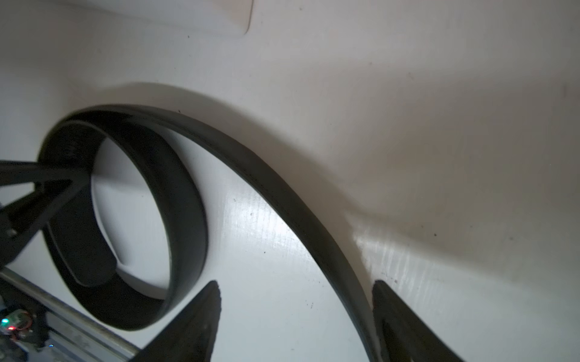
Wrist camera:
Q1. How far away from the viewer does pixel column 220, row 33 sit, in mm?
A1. The camera is 137 mm from pixel column 220, row 33.

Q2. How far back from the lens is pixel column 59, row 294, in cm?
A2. I'd estimate 26.6 cm.

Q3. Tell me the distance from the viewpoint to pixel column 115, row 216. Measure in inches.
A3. Depth: 7.9 in.

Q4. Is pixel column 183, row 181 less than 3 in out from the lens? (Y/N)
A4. N.

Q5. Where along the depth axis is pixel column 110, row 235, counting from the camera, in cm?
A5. Estimated at 20.6 cm.

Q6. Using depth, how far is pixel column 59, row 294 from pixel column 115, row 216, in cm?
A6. About 18.2 cm apart.

